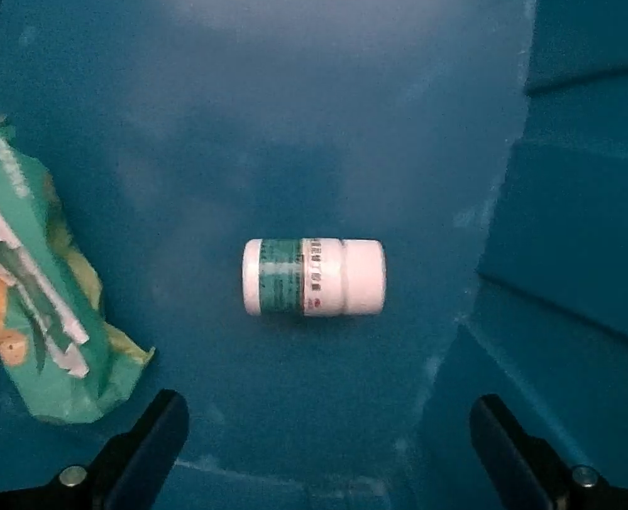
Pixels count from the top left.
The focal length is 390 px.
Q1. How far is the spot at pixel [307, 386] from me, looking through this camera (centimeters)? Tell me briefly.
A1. 19.6 cm, roughly.

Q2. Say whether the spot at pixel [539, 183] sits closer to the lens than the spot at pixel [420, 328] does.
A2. yep

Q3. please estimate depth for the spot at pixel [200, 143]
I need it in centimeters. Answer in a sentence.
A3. It's roughly 16.6 cm from the lens.

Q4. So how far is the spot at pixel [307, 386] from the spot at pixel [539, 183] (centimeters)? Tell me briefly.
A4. Best guess: 15.2 cm.

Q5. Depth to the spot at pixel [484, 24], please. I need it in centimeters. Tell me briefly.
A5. Estimated at 15.3 cm.

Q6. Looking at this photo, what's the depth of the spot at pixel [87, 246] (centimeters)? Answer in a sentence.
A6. That's 17.4 cm.

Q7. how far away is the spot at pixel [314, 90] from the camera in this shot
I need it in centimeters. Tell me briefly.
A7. 16.2 cm or so.

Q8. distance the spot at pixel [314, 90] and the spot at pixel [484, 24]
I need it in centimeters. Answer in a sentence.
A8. They're about 9.3 cm apart.

